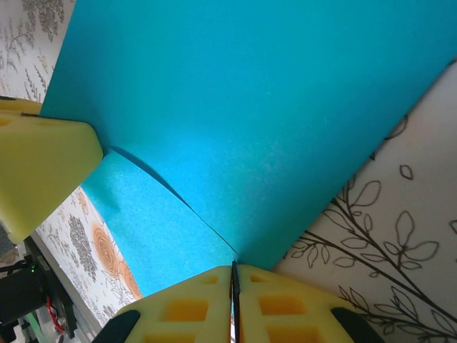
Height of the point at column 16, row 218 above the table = 5 centimetres.
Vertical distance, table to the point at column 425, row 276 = 0 centimetres.
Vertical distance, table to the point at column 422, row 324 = 0 centimetres.
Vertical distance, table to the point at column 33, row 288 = 3 centimetres.
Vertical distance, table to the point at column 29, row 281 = 3 centimetres.
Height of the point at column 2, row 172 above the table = 5 centimetres.
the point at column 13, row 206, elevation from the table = 5 centimetres.
